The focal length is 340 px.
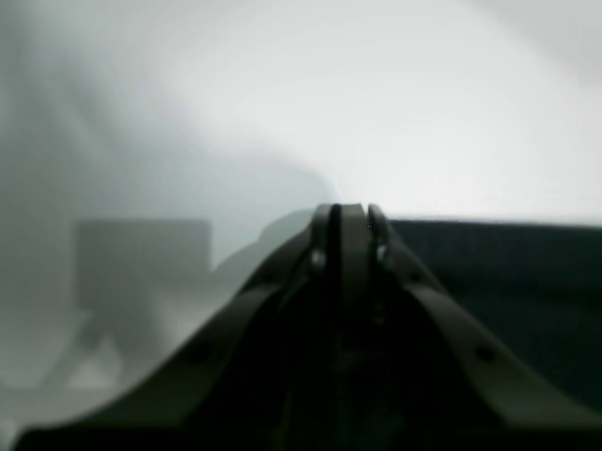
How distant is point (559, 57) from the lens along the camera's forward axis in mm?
119

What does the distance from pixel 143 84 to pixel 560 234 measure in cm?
17.0

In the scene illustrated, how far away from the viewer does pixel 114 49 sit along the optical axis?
14.2 cm

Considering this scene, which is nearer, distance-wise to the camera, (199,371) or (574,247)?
(199,371)

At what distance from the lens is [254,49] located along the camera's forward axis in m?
0.135

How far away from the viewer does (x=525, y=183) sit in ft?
0.400

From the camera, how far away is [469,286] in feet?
0.391

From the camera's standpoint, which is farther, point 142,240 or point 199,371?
point 142,240

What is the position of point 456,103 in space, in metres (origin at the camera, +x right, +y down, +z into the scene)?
(0.060, -0.047, 0.125)

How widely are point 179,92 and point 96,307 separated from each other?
9.2 cm

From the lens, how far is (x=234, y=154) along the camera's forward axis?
13.7 centimetres

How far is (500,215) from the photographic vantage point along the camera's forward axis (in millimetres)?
123

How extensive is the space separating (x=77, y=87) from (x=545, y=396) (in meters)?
0.178

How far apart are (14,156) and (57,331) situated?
0.072m

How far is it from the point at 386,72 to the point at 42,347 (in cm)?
17.6

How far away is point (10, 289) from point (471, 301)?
183mm

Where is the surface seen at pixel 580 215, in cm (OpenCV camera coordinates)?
(10.8, -0.4, 11.9)

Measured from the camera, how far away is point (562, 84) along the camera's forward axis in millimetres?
119

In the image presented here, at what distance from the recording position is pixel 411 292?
0.075 metres

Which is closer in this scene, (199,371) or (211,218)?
(199,371)

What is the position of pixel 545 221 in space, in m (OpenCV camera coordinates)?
(0.094, -0.002, 0.120)
